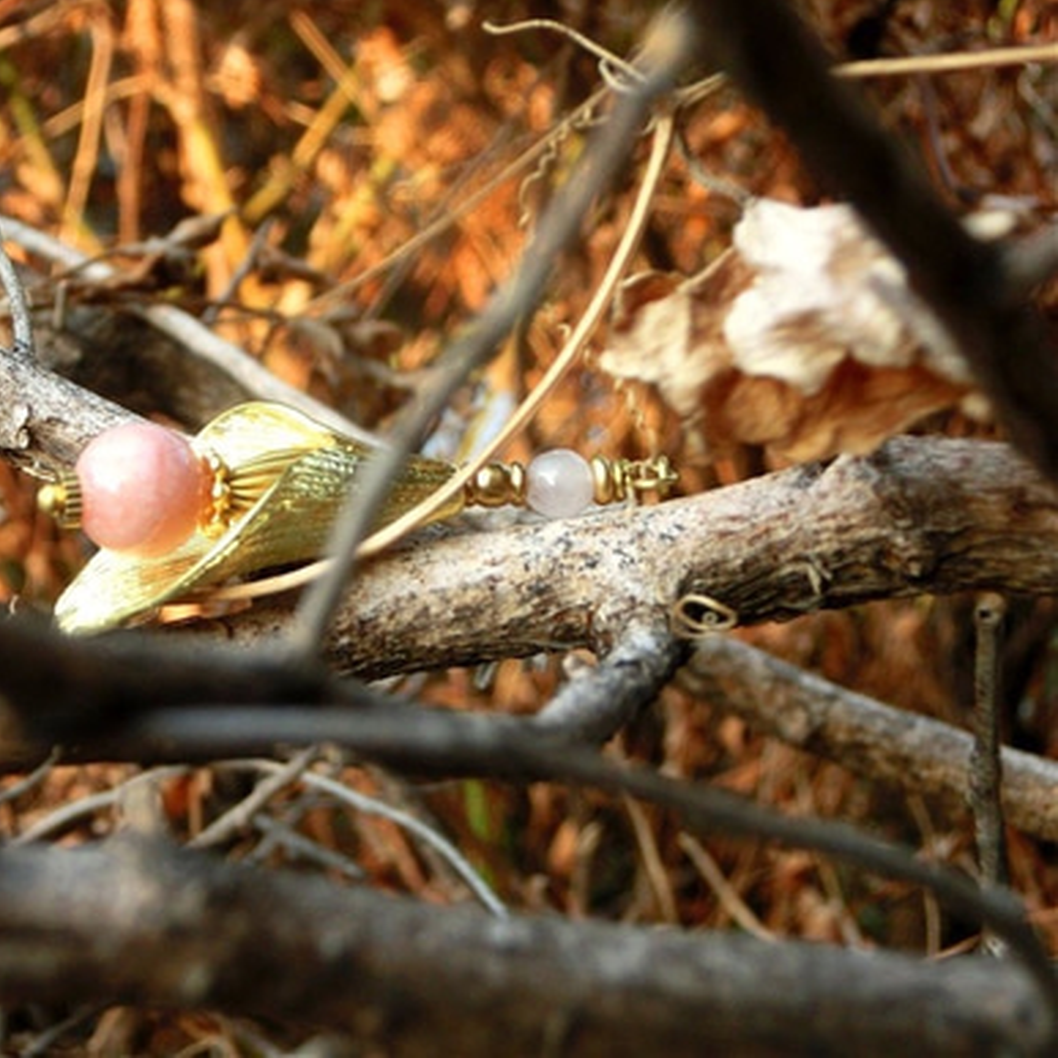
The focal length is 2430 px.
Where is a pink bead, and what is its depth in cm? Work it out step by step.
Pixel: (140, 490)
Edges: (116, 427), (168, 550)
Apparent size = sqrt((168 - 116)**2 + (550 - 427)**2) = 134 px
Physical size ~ 1.2 cm
Distance from the camera = focal length * physical size / apparent size = 2430 * 1.2 / 134 = 21.8 cm
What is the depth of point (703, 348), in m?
0.203
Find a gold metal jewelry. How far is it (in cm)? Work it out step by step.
Pixel: (285, 507)
Edges: (66, 589), (662, 457)
Apparent size = sqrt((662 - 66)**2 + (589 - 457)**2) = 610 px
Physical size ~ 5.9 cm
Distance from the camera = focal length * physical size / apparent size = 2430 * 5.9 / 610 = 23.5 cm
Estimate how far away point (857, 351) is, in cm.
18.8
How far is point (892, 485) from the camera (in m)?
0.212
